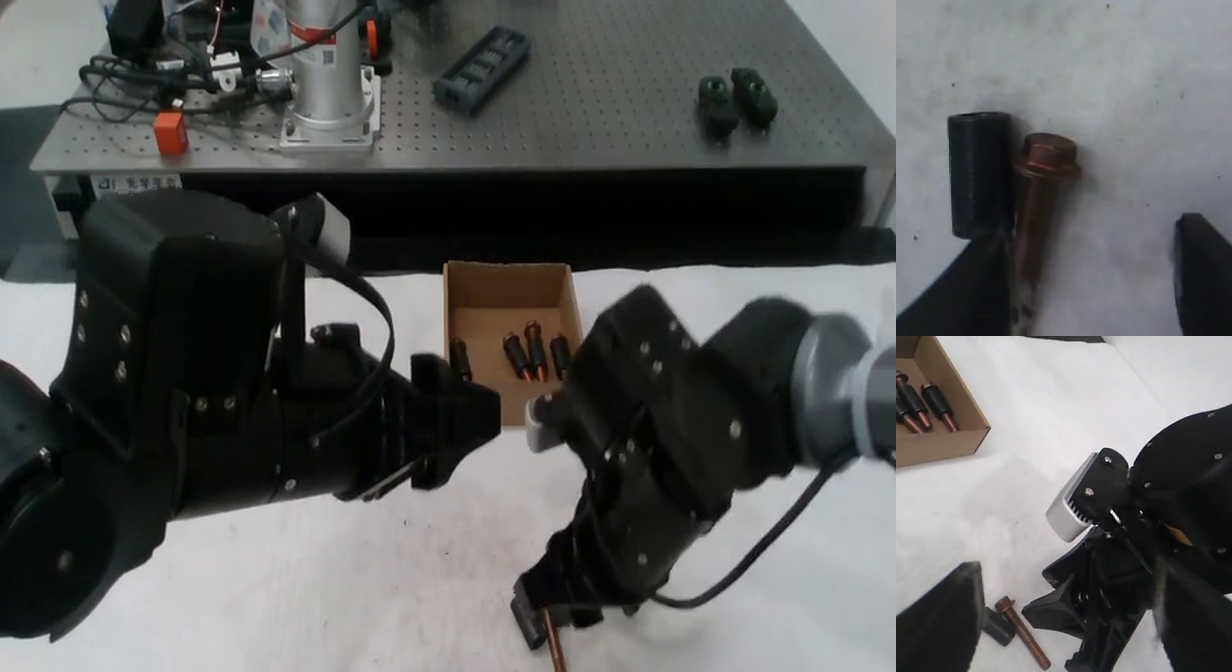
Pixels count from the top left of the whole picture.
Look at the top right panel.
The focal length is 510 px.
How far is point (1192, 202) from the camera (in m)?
0.148
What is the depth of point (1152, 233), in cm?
14.9
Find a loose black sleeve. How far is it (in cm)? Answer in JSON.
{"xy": [980, 174], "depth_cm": 13.7}
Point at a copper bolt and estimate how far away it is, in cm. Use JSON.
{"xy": [1037, 213], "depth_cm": 14.1}
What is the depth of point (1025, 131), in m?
0.150
